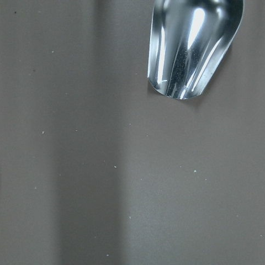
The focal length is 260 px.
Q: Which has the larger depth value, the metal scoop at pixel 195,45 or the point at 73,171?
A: the point at 73,171
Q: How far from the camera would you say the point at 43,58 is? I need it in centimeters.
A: 33.1 cm
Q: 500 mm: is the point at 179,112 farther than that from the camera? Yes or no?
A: no
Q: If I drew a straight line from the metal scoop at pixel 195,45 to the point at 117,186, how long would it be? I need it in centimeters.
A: 19.9 cm
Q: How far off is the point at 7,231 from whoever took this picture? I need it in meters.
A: 0.350 m
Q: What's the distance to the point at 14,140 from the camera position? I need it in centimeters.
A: 34.2 cm
